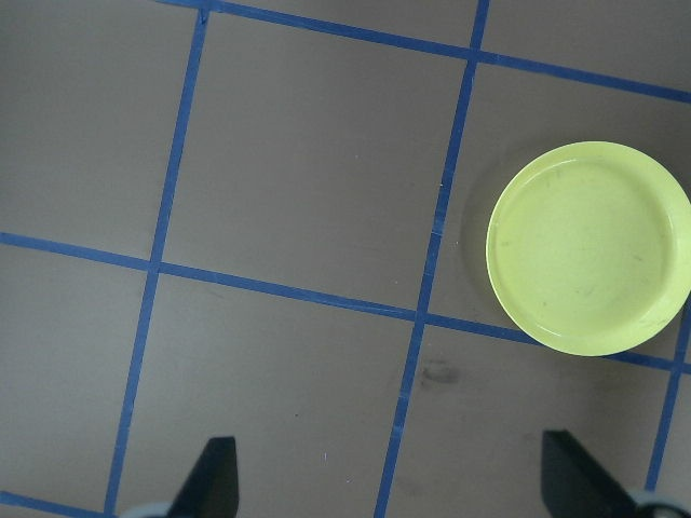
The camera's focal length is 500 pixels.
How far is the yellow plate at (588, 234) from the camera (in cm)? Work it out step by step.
Real span ≈ 18.6 cm
Opposite edges: (588, 141), (588, 354)
Span in pixels = 354 - 141 = 213 px
Depth = focal length · real span / span in pixels = 500 · 18.6 / 213 = 43.7 cm
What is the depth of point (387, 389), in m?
0.452
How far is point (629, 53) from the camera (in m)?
0.442
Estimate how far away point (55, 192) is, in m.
0.446
